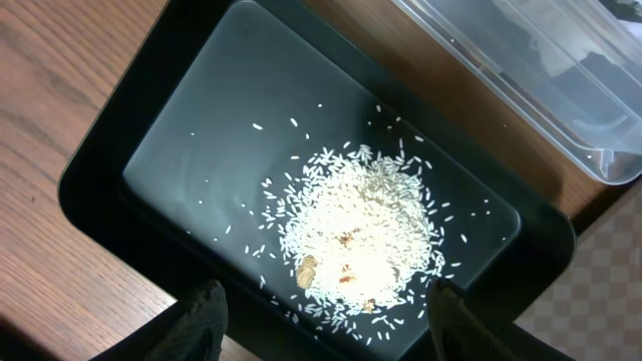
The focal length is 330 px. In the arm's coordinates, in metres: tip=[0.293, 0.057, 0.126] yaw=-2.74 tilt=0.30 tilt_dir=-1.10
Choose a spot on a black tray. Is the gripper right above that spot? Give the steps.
Black tray: pixel (154, 195)
Spot straight below the gripper: (326, 201)
Offset right in the image ~ -0.123 m
Offset up in the image ~ 0.001 m
Image right, in the arm's axes = (cos(yaw), sin(yaw)) = (cos(-2.74), sin(-2.74)) = (-0.920, -0.391)
Image up, in the arm's axes = (-sin(yaw), cos(yaw)) = (0.391, -0.920)
Move = offset right * image right + offset up * image up = -0.123 * (-0.920, -0.391) + 0.001 * (0.391, -0.920) = (0.114, 0.047) m
Target = tip + move = (0.293, 0.057) + (0.114, 0.047) = (0.407, 0.104) m
Distance to move = sqrt(0.114**2 + 0.047**2) = 0.123 m
Lined up (within 0.02 m)? 0.123 >= 0.02, so no
